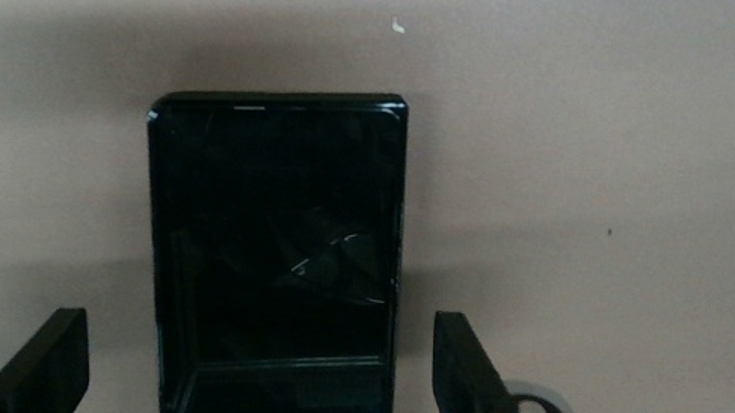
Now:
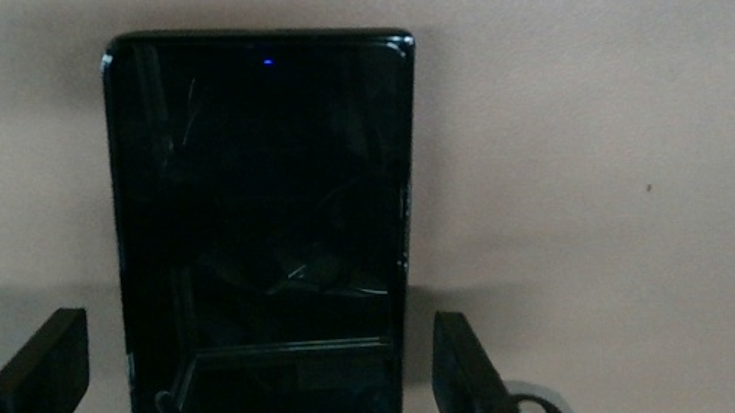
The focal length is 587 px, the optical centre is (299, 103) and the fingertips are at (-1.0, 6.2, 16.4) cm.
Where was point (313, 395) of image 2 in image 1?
[312, 411]
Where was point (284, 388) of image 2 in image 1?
[283, 403]
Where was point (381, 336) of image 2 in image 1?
[378, 355]
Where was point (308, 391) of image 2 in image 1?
[307, 408]
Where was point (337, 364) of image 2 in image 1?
[335, 383]
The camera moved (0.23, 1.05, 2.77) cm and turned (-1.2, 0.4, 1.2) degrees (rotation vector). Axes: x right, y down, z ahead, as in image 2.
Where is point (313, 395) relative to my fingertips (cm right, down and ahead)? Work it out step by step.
In image 1: (312, 411)
Lens distortion: small
With the camera's turn undone = (312, 411) rotated by (1.2, -0.4, -1.2) degrees = (314, 395)
Parallax in x = 314 − 313 = 1 px, too small to triangulate
Depth by eye ≈ 14.7 cm
Right of the camera = (x − centre x) × depth / focal length = (313 − 299) × 14.7 / 587 = 0.4 cm
Down from the camera = (y − centre y) × depth / focal length = (395 − 103) × 14.7 / 587 = 7.3 cm
From the fingertips = (right, down, depth) − fingertips = (0.4, 7.3, 14.7) − (-1.0, 6.2, 16.4) = (1.4, 1.1, -1.7) cm
Would closing now pinch that exact spot? maybe
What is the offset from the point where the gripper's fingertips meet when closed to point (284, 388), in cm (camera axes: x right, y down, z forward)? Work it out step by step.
In image 1: (283, 403)
Lens distortion: small, but the point shifts too little to triangulate reliably
Depth by eye ≈ 14.6 cm
Right of the camera = (x − centre x) × depth / focal length = (284 − 299) × 14.6 / 587 = -0.4 cm
Down from the camera = (y − centre y) × depth / focal length = (388 − 103) × 14.6 / 587 = 7.1 cm
From the fingertips = (right, down, depth) − fingertips = (-0.4, 7.1, 14.6) − (-1.0, 6.2, 16.4) = (0.6, 0.9, -1.8) cm
Would closing now pinch that exact spot? yes
